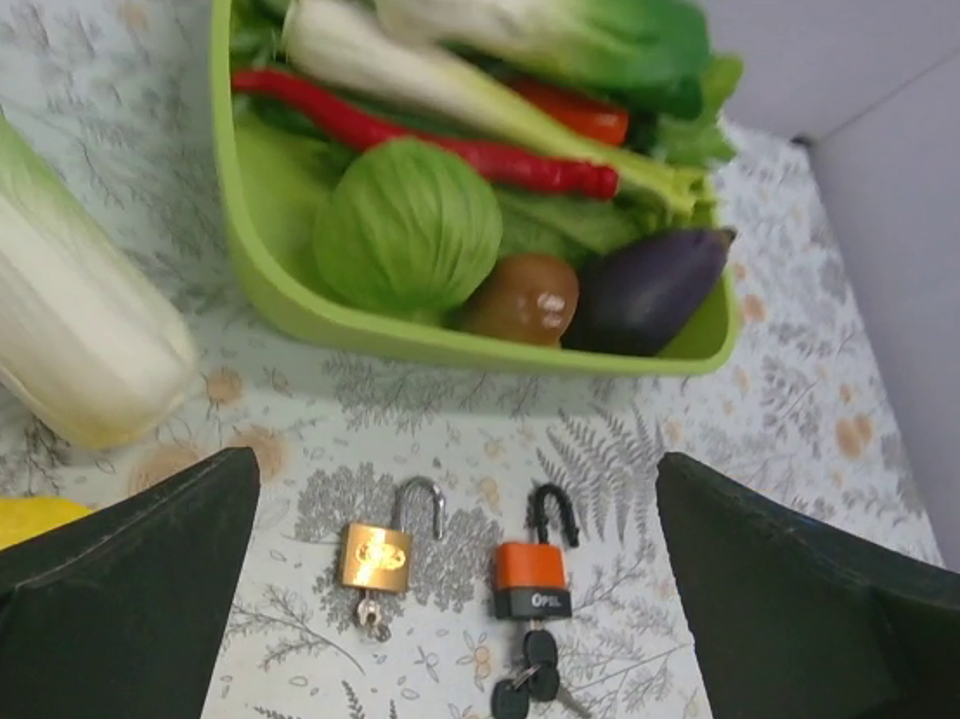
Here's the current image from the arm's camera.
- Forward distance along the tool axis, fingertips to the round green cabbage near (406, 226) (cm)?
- Approximately 18.4cm
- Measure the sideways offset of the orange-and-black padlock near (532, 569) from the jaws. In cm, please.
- Right 4.1cm
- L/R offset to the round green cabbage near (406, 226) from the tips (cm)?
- Left 2.6cm
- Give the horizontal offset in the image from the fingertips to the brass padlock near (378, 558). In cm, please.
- Left 4.1cm
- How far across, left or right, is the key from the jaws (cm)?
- Right 2.8cm
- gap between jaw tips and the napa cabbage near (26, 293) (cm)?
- Approximately 19.1cm
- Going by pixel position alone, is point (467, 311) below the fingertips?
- No
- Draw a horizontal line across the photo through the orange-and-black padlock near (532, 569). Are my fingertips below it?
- No
